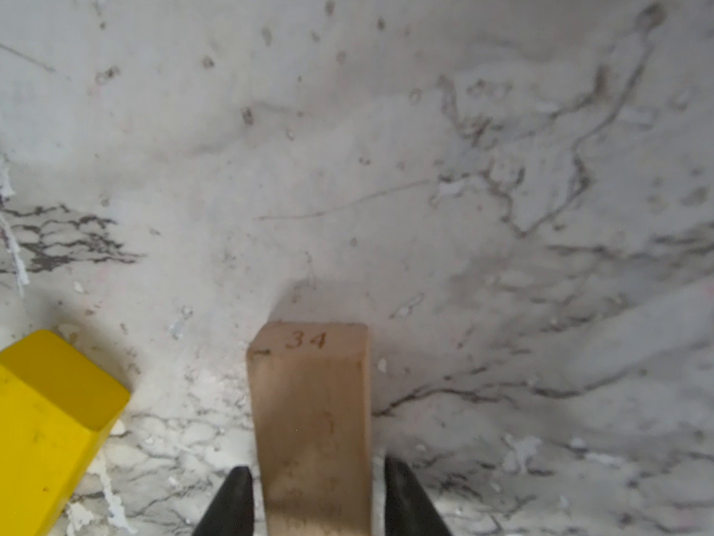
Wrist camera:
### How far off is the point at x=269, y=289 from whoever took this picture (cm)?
8.6 centimetres

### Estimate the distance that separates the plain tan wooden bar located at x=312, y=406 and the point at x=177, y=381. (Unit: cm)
4.3 centimetres

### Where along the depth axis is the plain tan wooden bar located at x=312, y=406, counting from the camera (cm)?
7.5 centimetres

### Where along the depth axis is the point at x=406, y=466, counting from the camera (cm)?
9.5 centimetres

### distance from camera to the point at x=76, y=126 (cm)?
7.8 centimetres

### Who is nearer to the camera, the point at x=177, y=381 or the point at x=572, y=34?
The point at x=572, y=34

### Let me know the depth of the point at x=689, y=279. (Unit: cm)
8.0 centimetres

